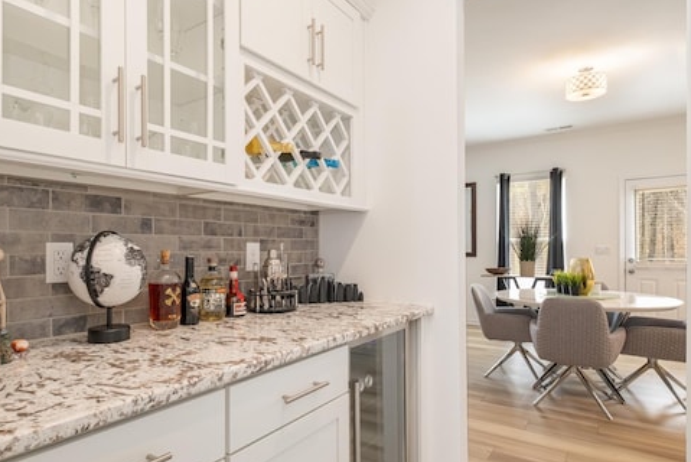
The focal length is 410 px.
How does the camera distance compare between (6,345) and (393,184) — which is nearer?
(6,345)

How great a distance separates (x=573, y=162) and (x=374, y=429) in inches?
213

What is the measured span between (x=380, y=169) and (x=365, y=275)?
52 centimetres

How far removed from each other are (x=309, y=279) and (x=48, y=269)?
3.68 feet

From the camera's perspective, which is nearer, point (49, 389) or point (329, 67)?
point (49, 389)

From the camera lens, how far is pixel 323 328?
1.38 m

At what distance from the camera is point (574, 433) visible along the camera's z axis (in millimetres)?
2599

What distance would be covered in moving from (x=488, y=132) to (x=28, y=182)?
18.1 ft

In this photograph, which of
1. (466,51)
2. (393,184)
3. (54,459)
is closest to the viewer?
(54,459)

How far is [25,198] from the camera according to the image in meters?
1.14

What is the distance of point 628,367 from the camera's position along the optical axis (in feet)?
13.6

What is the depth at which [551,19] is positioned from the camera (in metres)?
2.92

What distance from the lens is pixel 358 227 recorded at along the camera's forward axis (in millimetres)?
2108

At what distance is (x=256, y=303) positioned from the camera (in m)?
1.70

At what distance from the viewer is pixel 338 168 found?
1916 mm

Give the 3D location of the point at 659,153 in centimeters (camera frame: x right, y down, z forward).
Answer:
(383, -93, 524)

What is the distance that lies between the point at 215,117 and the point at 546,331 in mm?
2568

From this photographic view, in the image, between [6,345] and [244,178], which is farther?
[244,178]

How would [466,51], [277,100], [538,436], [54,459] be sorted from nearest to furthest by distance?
[54,459] < [277,100] < [538,436] < [466,51]

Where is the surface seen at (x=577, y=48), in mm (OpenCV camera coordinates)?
(1782, -1400, 3314)

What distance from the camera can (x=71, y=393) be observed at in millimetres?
742

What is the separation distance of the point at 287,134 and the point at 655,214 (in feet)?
17.9

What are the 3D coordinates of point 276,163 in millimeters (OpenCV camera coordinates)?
(-268, -255, 1585)
